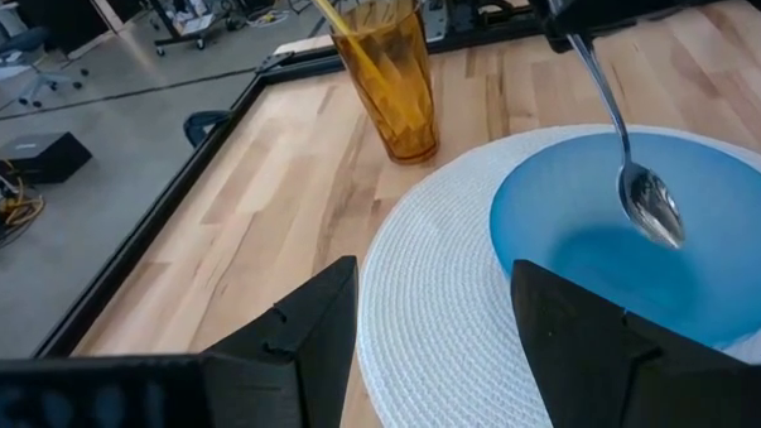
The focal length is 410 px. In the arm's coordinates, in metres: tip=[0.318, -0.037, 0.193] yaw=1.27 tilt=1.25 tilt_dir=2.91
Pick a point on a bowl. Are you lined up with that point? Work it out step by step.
Bowl: at (713, 288)
Spot straight below the gripper: below the picture
Error right in the picture ~ 0.165 m
Error up in the picture ~ 0.099 m
Picture right, in the arm's axes = (cos(yaw), sin(yaw)) = (cos(1.27), sin(1.27)) = (0.296, 0.955)
Picture up, in the arm's axes = (-sin(yaw), cos(yaw)) = (-0.955, 0.296)
Move = error right * picture right + error up * picture up = 0.165 * (0.296, 0.955) + 0.099 * (-0.955, 0.296) = (-0.046, 0.187) m
New position = tip + move = (0.318, -0.037) + (-0.046, 0.187) = (0.272, 0.150) m
Distance to move = sqrt((-0.046)**2 + 0.187**2) = 0.193 m
Lined up (within 0.02 m)? 0.193 >= 0.02, so no
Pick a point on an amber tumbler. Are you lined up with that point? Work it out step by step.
Amber tumbler: at (390, 76)
Spot straight below the gripper: below the picture
Error right in the picture ~ -0.033 m
Error up in the picture ~ 0.316 m
Picture right, in the arm's axes = (cos(yaw), sin(yaw)) = (cos(1.27), sin(1.27)) = (0.296, 0.955)
Picture up, in the arm's axes = (-sin(yaw), cos(yaw)) = (-0.955, 0.296)
Move = error right * picture right + error up * picture up = -0.033 * (0.296, 0.955) + 0.316 * (-0.955, 0.296) = (-0.312, 0.062) m
New position = tip + move = (0.318, -0.037) + (-0.312, 0.062) = (0.006, 0.025) m
Distance to move = sqrt((-0.312)**2 + 0.062**2) = 0.318 m
Lined up (within 0.02 m)? 0.318 >= 0.02, so no
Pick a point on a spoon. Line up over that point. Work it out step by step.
Spoon: at (648, 205)
Spot straight below the gripper: below the picture
Error right in the picture ~ 0.143 m
Error up in the picture ~ 0.153 m
Picture right, in the arm's axes = (cos(yaw), sin(yaw)) = (cos(1.27), sin(1.27)) = (0.296, 0.955)
Picture up, in the arm's axes = (-sin(yaw), cos(yaw)) = (-0.955, 0.296)
Move = error right * picture right + error up * picture up = 0.143 * (0.296, 0.955) + 0.153 * (-0.955, 0.296) = (-0.104, 0.182) m
New position = tip + move = (0.318, -0.037) + (-0.104, 0.182) = (0.214, 0.145) m
Distance to move = sqrt((-0.104)**2 + 0.182**2) = 0.210 m
Lined up to begin with (within 0.02 m)? 0.210 >= 0.02, so no
